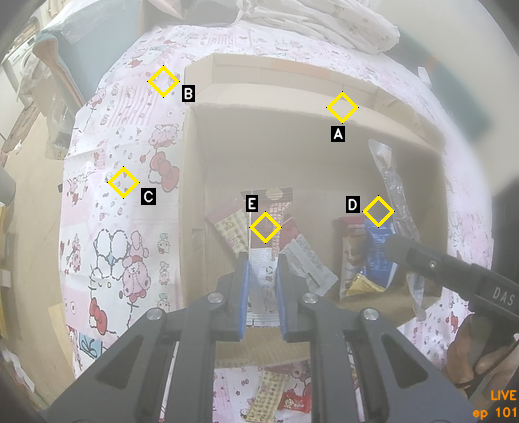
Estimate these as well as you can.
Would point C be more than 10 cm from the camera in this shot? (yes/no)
Yes.

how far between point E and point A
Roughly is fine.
About 15 cm.

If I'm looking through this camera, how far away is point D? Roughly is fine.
About 25 cm.

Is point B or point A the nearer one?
Point A.

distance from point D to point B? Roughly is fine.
About 43 cm.

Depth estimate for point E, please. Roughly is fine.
About 11 cm.

